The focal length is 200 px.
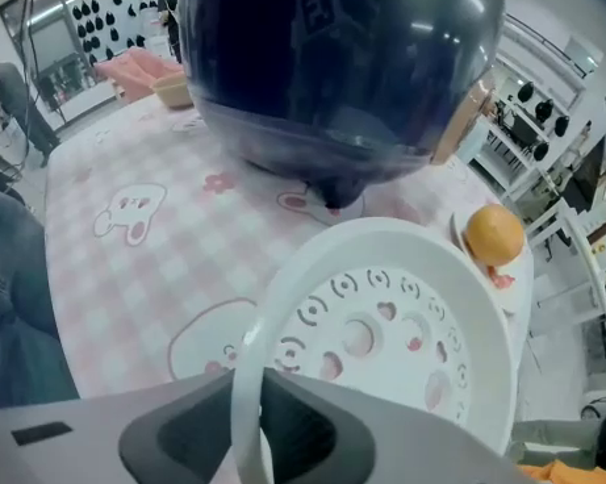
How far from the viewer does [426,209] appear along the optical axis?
245mm

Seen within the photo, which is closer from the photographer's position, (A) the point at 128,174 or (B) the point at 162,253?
(B) the point at 162,253

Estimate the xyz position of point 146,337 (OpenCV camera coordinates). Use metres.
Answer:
(-0.114, 0.069, 0.106)

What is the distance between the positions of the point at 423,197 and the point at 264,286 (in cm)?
23.8

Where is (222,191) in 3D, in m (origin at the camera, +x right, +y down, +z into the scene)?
(-0.081, -0.055, 0.196)

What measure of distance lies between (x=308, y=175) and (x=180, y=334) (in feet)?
0.545

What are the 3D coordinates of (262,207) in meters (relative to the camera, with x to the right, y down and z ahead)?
(-0.039, -0.035, 0.193)

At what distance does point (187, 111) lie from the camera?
0.963ft

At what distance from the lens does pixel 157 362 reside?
0.326ft

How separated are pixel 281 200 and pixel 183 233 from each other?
0.332 ft

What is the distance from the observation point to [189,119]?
27.7 centimetres

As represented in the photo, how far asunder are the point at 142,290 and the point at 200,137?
0.227 metres

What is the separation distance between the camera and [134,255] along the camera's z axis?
0.453ft

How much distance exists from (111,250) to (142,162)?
139mm

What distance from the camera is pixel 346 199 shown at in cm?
19.7

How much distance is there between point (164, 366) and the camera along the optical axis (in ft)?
0.327

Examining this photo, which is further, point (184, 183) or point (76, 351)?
point (184, 183)

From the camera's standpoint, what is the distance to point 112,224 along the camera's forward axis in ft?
0.491

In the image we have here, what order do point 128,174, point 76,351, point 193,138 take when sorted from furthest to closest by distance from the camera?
point 193,138, point 128,174, point 76,351

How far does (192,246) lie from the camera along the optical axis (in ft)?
0.509

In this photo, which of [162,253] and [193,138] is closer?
[162,253]

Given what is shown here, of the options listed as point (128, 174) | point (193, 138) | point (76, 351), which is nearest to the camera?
point (76, 351)

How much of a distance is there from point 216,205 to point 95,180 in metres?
0.196
